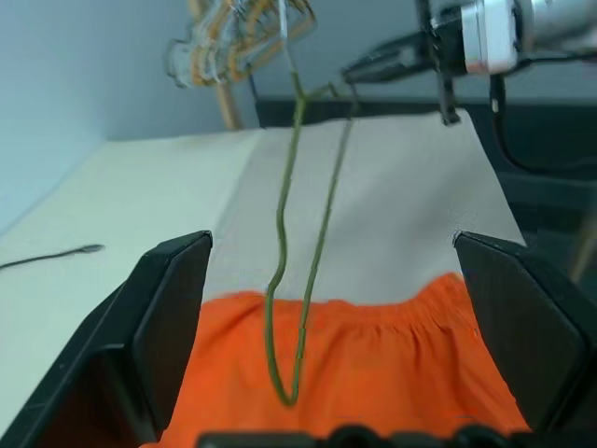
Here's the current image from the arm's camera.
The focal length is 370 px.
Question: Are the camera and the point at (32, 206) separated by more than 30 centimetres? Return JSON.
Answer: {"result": true}

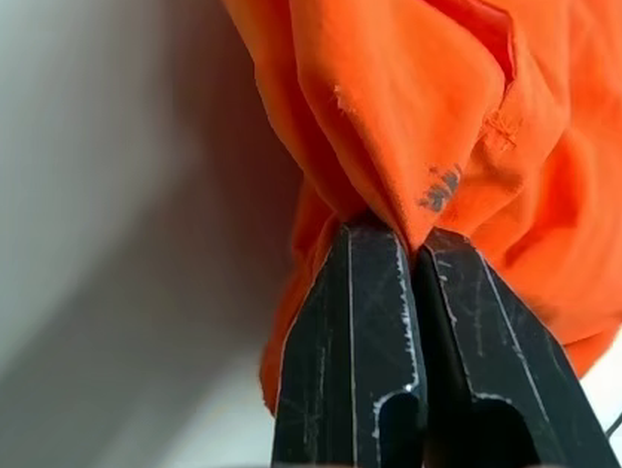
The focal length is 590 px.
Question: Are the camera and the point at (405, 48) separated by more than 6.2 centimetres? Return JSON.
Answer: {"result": true}

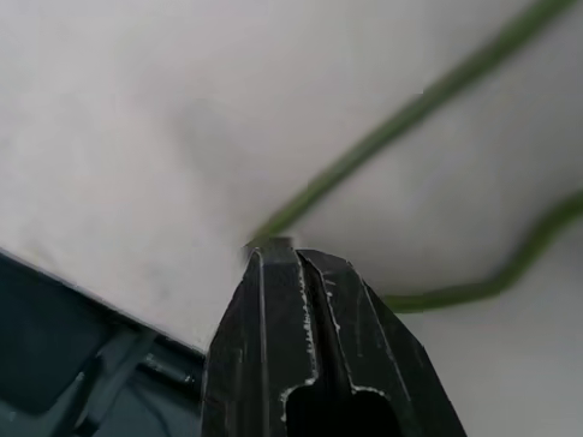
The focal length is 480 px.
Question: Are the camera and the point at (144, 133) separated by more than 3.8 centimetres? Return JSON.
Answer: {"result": true}

